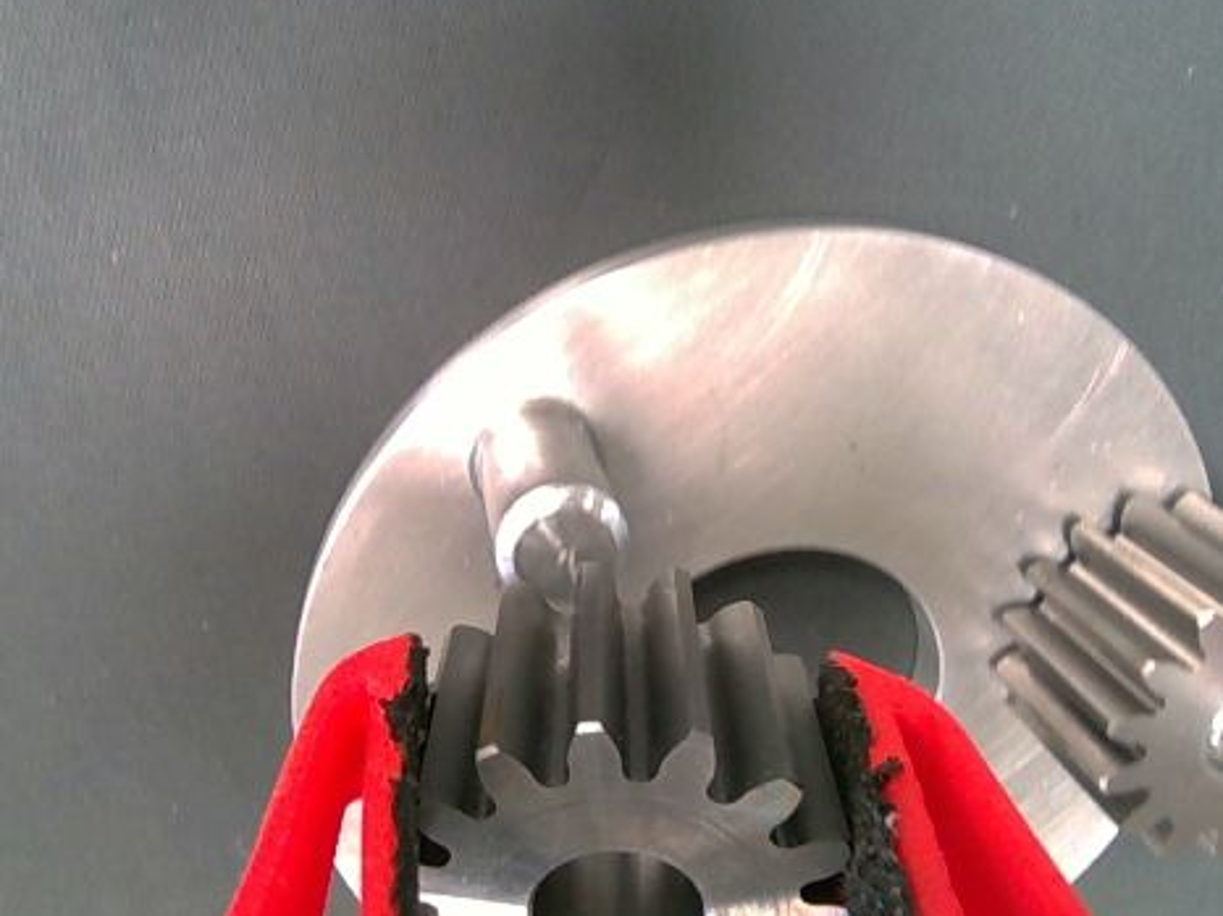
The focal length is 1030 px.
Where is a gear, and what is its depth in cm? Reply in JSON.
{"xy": [1171, 662], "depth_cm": 11.7}
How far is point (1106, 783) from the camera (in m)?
0.122
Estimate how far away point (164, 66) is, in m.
0.111
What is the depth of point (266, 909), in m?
0.069
